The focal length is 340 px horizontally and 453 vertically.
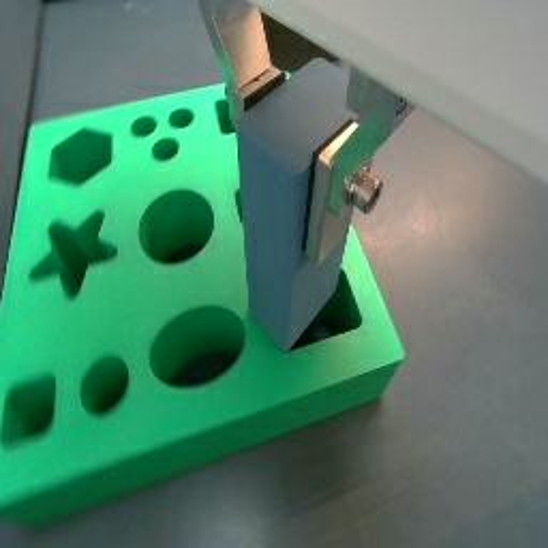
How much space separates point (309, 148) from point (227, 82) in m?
0.039

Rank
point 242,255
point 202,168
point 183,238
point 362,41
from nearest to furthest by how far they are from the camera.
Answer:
point 362,41 < point 242,255 < point 202,168 < point 183,238

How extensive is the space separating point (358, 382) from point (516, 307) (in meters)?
0.161

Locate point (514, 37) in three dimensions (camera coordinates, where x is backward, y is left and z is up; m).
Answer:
(-0.054, -0.040, 0.029)

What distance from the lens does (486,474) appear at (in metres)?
0.208

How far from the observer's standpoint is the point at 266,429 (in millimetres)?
199

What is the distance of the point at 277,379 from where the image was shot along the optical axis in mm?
183

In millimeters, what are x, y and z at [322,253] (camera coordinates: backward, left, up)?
(-133, -22, 7)

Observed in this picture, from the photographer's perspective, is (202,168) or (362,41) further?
(202,168)

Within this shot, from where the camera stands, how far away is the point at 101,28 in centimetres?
44.8

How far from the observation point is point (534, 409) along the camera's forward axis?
22.6 centimetres

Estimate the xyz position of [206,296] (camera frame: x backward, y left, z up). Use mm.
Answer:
(-207, 37, -9)

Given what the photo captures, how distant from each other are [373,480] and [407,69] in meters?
0.193

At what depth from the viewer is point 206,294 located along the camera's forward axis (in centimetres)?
20.7

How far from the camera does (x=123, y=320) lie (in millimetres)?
199

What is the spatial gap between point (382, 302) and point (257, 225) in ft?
0.333

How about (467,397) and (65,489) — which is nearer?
(65,489)

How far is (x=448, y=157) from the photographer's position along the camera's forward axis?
1.102 ft

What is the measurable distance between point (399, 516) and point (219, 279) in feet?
0.501

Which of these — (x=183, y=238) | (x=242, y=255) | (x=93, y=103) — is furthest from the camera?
(x=93, y=103)

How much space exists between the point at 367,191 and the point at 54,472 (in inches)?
6.85

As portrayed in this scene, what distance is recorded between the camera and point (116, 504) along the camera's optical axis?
201 millimetres

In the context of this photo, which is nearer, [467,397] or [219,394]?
[219,394]
